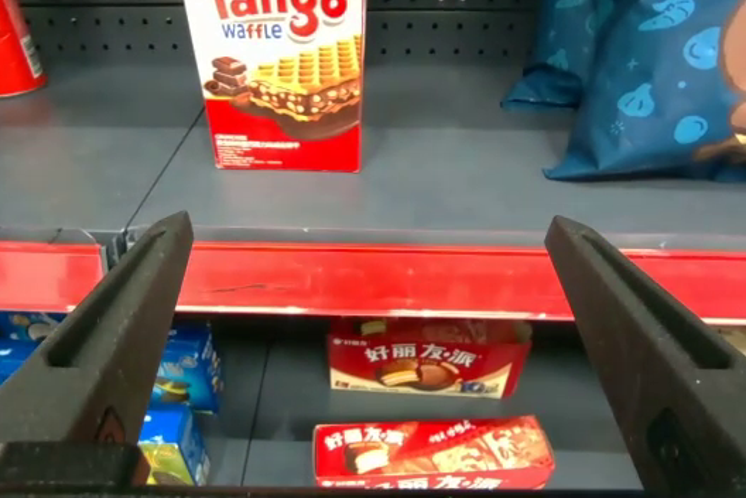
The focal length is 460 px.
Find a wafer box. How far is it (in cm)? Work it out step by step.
Pixel: (277, 37)
Edge pixels: (201, 79), (360, 79)
Apparent span = 360 - 201 = 159 px
Physical span ≈ 10.1 cm
Distance = focal length * physical span / apparent span = 460 * 10.1 / 159 = 29.2 cm
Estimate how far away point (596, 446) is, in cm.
59.8
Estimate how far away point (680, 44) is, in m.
0.253
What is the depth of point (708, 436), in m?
0.069
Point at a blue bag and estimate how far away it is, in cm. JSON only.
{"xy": [685, 116], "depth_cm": 25.9}
